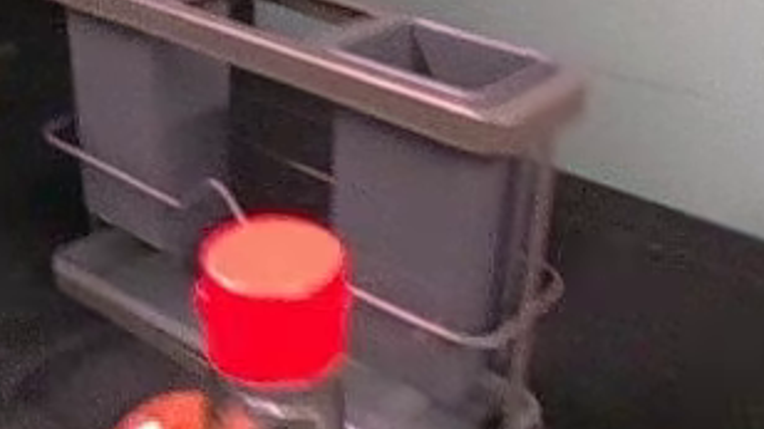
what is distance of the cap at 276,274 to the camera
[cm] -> Depth: 19.0 centimeters.
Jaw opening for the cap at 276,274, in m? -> Somewhere near 0.030 meters.
